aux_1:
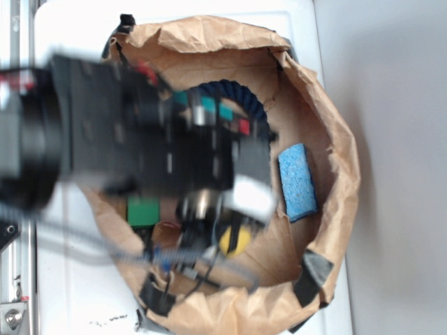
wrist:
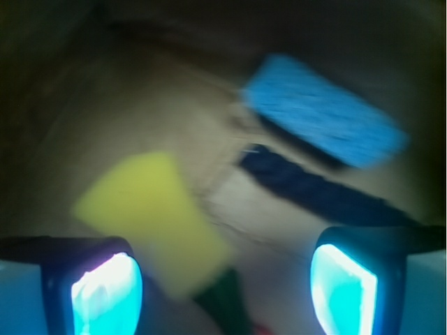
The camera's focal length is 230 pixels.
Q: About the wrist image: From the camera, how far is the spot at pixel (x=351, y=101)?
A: 96 millimeters
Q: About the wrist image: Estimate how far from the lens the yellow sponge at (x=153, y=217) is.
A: 82 millimeters
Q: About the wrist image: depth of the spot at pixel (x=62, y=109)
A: 118 millimeters
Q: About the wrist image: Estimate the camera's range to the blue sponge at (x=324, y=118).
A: 98 millimeters
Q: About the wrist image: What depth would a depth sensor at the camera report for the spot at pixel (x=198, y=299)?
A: 106 millimeters
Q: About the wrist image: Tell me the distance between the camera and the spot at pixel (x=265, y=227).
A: 114 millimeters
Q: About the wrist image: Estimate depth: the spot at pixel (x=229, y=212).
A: 115 millimeters
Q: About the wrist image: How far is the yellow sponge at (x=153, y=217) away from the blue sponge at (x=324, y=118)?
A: 82 millimeters
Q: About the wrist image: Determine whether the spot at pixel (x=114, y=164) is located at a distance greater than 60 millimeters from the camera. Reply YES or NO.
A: YES
